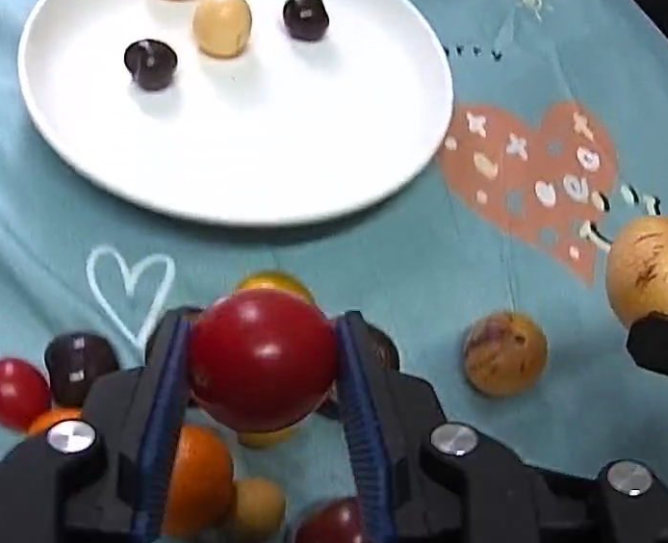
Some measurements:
The distance from the camera to point [164, 369] comes out to 0.099 metres.
The extra depth of point [180, 57] over point [236, 268] is 0.051 metres.
The depth of point [350, 192] exceeds that of point [223, 449] by 0.088 metres.
Looking through the camera, point [109, 219] is about 0.276 metres away.
The distance from the camera to point [369, 90] comes out to 0.355 metres.
